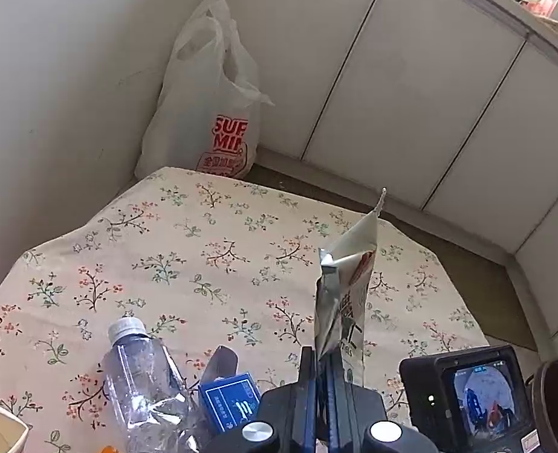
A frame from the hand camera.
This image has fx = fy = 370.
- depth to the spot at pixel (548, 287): 91 centimetres.
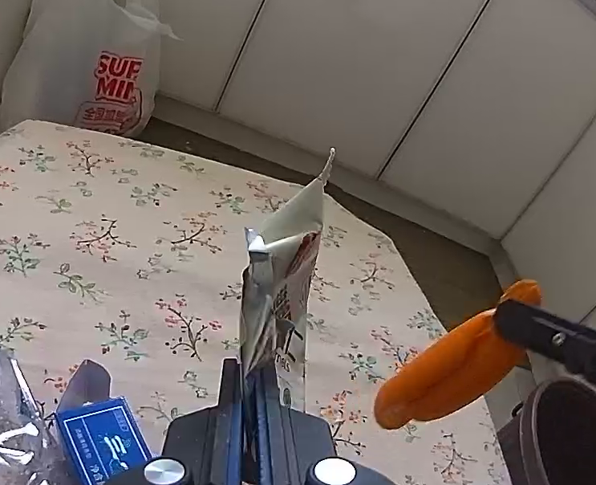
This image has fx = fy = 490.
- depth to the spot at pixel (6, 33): 68 centimetres.
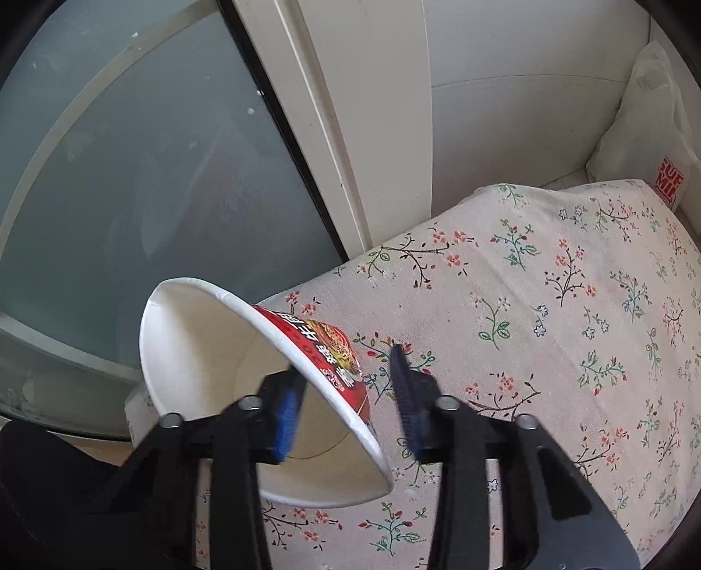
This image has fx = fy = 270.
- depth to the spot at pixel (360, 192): 18 centimetres.
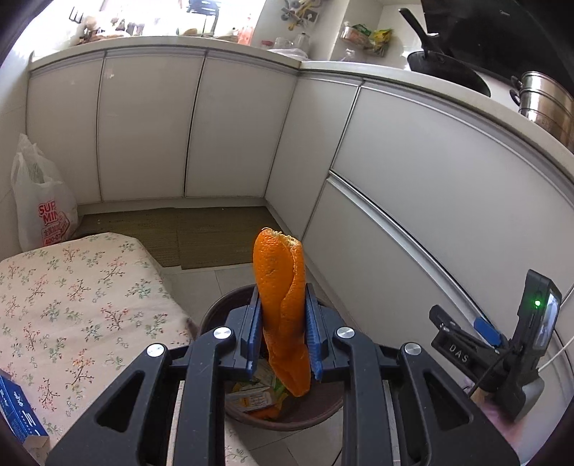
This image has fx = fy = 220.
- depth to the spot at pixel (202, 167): 89 centimetres.
